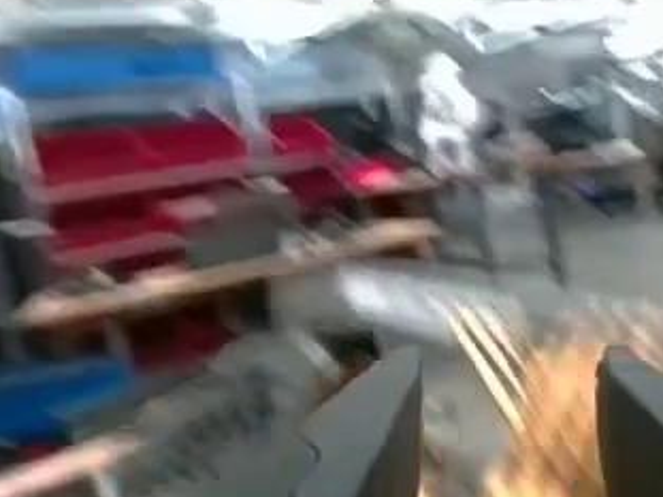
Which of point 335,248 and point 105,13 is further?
point 105,13

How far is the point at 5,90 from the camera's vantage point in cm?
373.4

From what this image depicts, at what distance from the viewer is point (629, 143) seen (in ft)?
15.94

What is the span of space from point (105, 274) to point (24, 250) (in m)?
0.42

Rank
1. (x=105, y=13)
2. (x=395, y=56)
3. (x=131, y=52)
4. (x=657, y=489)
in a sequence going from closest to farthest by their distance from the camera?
(x=657, y=489)
(x=131, y=52)
(x=105, y=13)
(x=395, y=56)

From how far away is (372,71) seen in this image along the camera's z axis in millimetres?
4720

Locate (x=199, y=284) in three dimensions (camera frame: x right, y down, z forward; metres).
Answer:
(-0.552, 0.157, 3.099)

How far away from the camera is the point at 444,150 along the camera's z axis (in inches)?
143.69

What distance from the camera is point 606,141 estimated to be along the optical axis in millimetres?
4882

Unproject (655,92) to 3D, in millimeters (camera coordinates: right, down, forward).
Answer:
(2424, -1172, 4828)

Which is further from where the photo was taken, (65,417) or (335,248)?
(335,248)

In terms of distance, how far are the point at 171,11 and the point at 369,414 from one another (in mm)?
4620

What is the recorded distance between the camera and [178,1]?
437.3 cm

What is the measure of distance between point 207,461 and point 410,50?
4.74 meters

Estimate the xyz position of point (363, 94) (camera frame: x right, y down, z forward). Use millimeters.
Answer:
(233, -1040, 4691)

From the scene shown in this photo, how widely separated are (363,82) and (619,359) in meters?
4.75

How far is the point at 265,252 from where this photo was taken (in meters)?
3.24

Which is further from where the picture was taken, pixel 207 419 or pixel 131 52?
pixel 131 52

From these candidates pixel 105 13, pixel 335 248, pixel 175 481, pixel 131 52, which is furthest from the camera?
pixel 105 13

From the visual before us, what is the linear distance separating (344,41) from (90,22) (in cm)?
154.1

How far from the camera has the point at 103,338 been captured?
3332 millimetres

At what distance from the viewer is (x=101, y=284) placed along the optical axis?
3.26 meters

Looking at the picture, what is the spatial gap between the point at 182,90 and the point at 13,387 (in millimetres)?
1856
